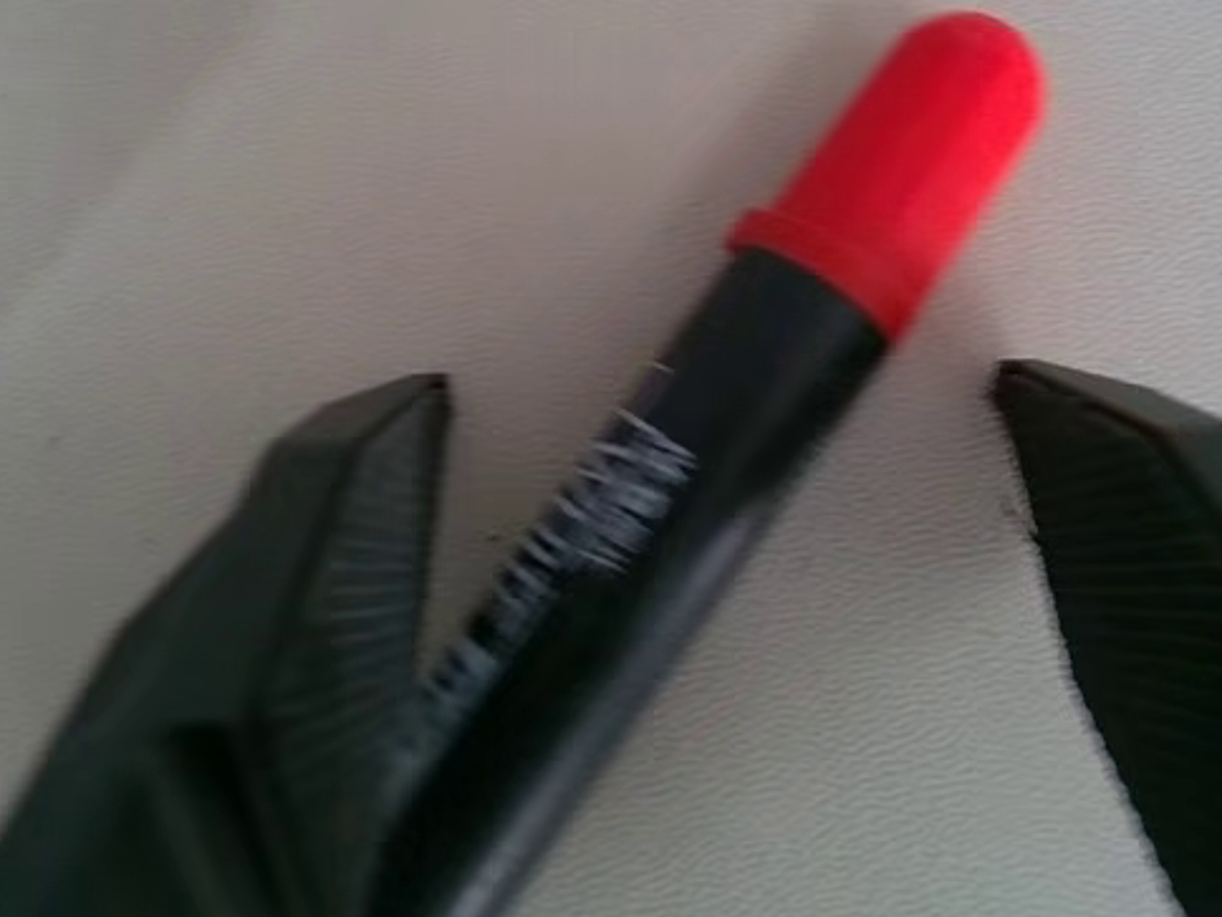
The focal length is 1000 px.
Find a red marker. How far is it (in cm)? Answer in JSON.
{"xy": [680, 486], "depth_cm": 8.7}
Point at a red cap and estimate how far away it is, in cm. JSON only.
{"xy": [874, 213], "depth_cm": 9.4}
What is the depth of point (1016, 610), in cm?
9.5
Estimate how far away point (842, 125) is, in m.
0.100
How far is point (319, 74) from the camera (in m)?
0.106
